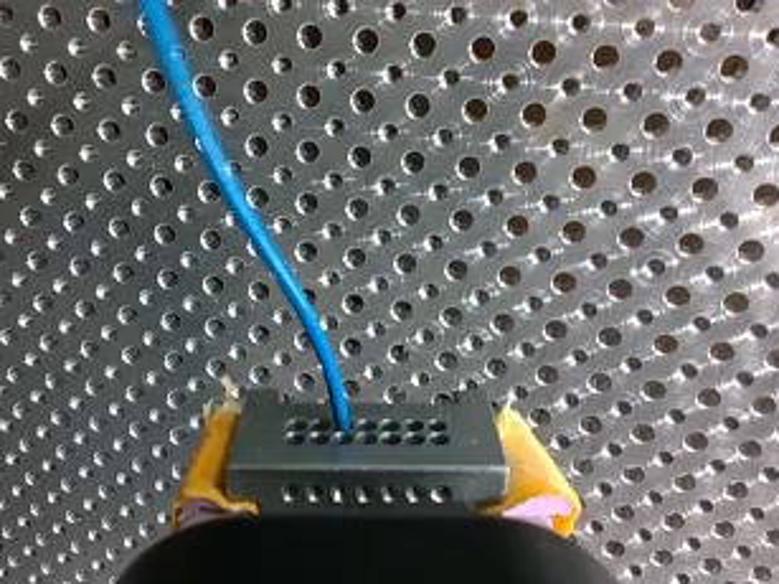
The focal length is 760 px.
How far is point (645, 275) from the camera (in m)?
0.280
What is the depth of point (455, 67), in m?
0.263
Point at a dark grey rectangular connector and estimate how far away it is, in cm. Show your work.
Position in the image: (417, 460)
Edges: (234, 451), (501, 451)
Size in the image = 501 - 234 = 267 px
Actual size: about 4.0 cm
Distance from the camera = focal length * actual size / size in the image = 760 * 4.0 / 267 = 11.4 cm
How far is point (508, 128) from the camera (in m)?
0.268
